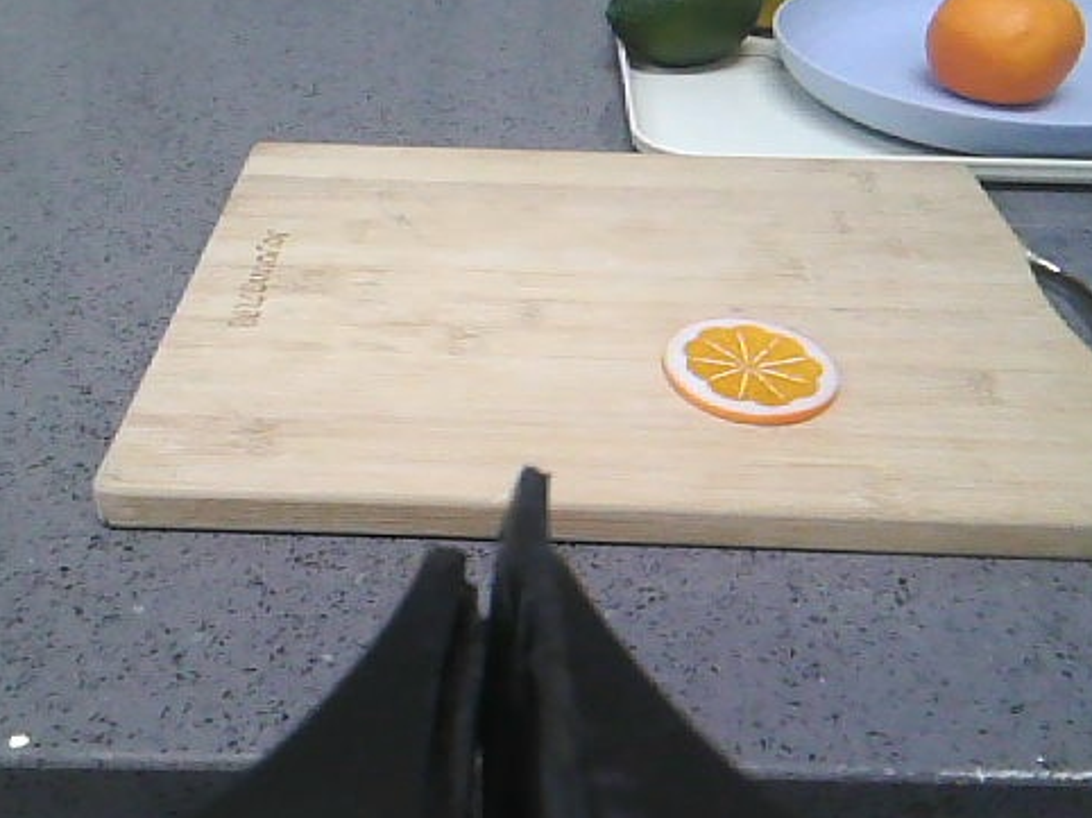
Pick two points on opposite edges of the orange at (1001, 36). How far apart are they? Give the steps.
Physical size ≈ 7.4 cm
Endpoints: (933, 14), (1077, 62)
Apparent size = sqrt((1077 - 933)^2 + (62 - 14)^2) = 152 px
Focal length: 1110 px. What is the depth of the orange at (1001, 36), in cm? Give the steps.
Distance = focal length * physical size / apparent size = 1110 * 7.4 / 152 = 54.0 cm
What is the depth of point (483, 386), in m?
0.37
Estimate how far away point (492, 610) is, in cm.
12.7
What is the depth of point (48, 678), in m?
0.29
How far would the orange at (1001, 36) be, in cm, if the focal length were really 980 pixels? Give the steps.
Distance = focal length * physical size / apparent size = 980 * 7.4 / 152 = 47.7 cm
